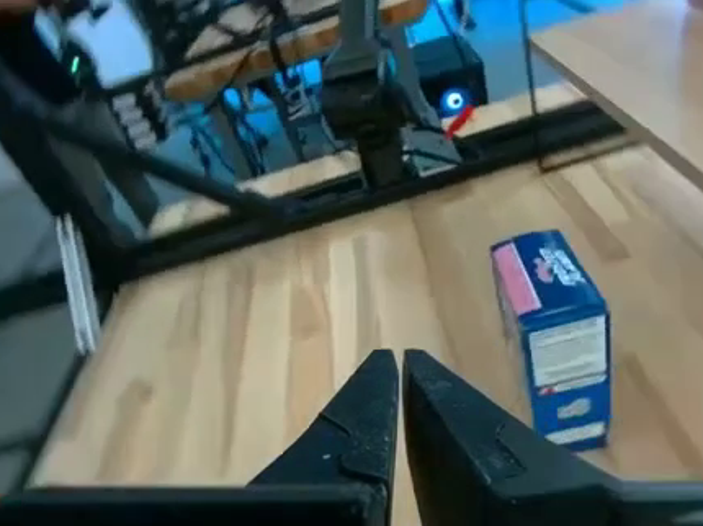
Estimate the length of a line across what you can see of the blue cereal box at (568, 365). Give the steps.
Physical size ≈ 13.3 cm
Edges: (533, 233), (590, 446)
Apparent size = √((590 - 533)² + (446 - 233)²) = 220 px
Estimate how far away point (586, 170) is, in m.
0.554
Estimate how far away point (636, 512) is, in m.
0.035
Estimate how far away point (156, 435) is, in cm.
44.9
